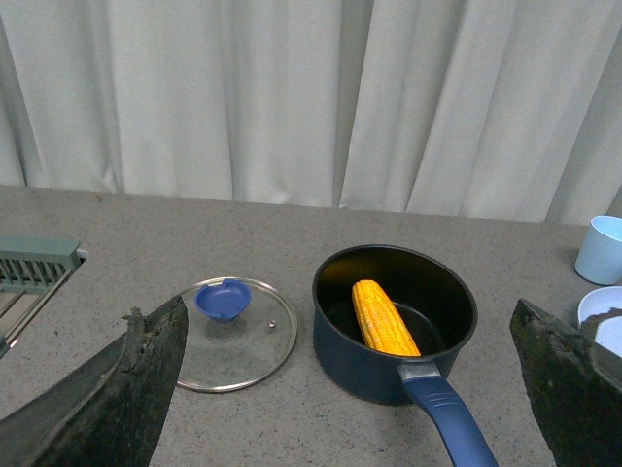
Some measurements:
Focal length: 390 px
side offset from the gripper to the pot @ [434, 304]:
Right 138 mm
the corn @ [383, 328] left-right offset from the gripper axis:
Right 64 mm
TCP to the pot @ [434, 304] along tool axis:
283 mm
the corn @ [383, 328] depth along approach from the fingertips:
219 mm
